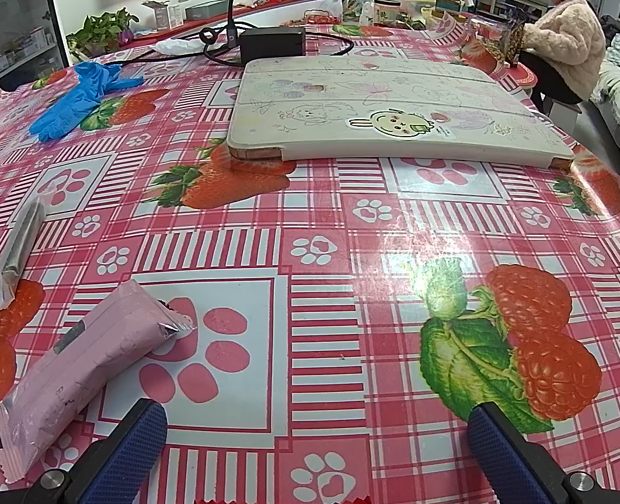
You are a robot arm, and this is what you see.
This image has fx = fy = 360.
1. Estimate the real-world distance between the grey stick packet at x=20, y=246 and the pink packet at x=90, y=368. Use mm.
107 mm.
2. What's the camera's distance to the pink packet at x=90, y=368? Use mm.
96 mm.
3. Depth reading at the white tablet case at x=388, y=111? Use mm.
224 mm.
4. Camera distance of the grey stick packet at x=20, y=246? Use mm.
147 mm.
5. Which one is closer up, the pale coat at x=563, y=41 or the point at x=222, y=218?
The point at x=222, y=218.
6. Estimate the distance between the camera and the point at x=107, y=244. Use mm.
158 mm.
